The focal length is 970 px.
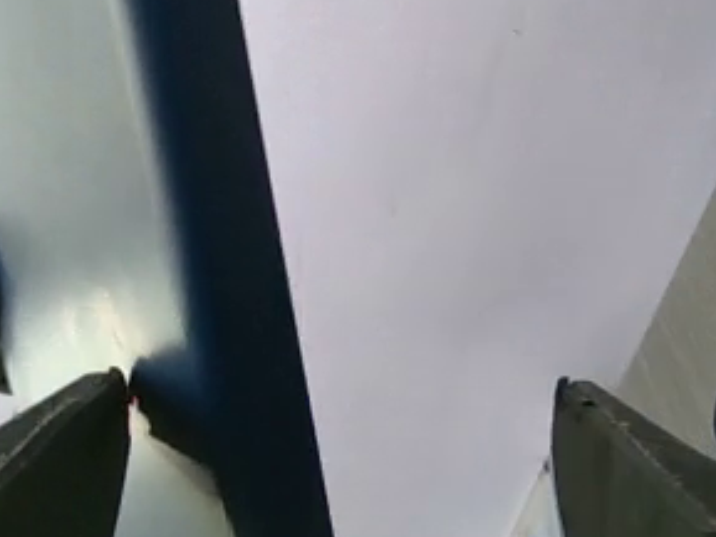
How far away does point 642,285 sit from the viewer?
822 mm

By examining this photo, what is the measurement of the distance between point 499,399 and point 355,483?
16.5cm

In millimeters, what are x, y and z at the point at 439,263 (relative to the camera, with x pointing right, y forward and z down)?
(69, 827, -4)

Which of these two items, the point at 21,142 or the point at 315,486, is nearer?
the point at 315,486

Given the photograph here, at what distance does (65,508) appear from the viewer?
0.112 meters

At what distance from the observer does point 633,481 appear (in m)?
0.101

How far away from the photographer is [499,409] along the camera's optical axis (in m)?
0.884

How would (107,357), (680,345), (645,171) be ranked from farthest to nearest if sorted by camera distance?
(645,171)
(680,345)
(107,357)

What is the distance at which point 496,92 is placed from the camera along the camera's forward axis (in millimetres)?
763

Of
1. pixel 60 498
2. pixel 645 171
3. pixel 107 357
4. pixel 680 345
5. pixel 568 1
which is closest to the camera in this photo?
pixel 60 498

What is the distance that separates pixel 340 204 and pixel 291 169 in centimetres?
5.0

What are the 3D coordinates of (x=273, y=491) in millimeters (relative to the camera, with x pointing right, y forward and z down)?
(-11, 124, 29)

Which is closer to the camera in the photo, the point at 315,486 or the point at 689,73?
the point at 315,486

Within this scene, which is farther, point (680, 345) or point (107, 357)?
point (680, 345)

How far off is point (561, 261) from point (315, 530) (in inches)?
28.06

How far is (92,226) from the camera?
0.144 meters

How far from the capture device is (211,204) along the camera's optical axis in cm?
11.2

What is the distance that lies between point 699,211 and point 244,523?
28.79 inches

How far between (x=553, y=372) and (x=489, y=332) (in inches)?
2.76

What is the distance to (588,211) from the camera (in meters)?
0.798

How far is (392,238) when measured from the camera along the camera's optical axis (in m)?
0.822

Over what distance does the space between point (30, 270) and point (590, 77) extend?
2.039ft

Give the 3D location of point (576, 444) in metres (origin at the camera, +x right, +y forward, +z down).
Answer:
(0.028, 0.127, 0.023)
